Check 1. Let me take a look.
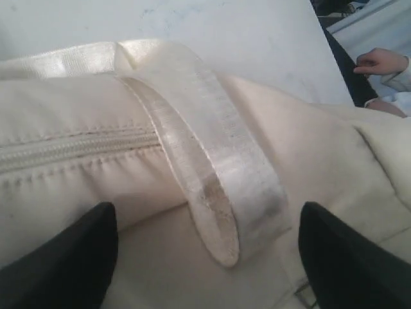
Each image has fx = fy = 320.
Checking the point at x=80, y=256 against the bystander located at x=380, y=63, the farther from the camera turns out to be the bystander located at x=380, y=63.
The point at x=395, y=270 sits 74 mm from the camera.
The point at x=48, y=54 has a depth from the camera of 177 mm.
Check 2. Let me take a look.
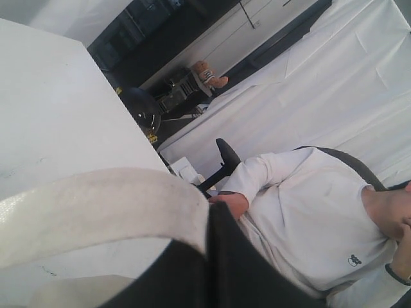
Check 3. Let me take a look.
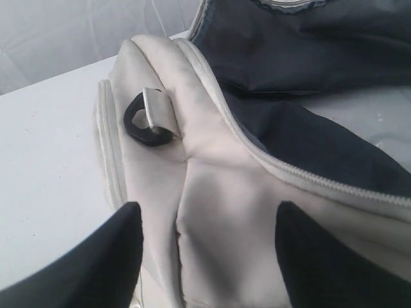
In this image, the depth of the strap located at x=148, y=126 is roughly 196 mm.
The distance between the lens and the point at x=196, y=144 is 184 mm.
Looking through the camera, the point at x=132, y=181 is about 169 mm away.
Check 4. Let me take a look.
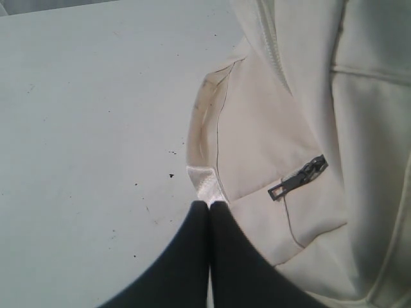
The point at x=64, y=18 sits 594 mm from the camera.
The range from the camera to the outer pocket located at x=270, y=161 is 222 mm.
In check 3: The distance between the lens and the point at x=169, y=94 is 216 mm.
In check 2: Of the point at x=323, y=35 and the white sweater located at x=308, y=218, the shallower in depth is the white sweater located at x=308, y=218.
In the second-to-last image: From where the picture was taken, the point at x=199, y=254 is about 131 mm away.
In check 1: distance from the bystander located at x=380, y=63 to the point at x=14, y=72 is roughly 949 mm
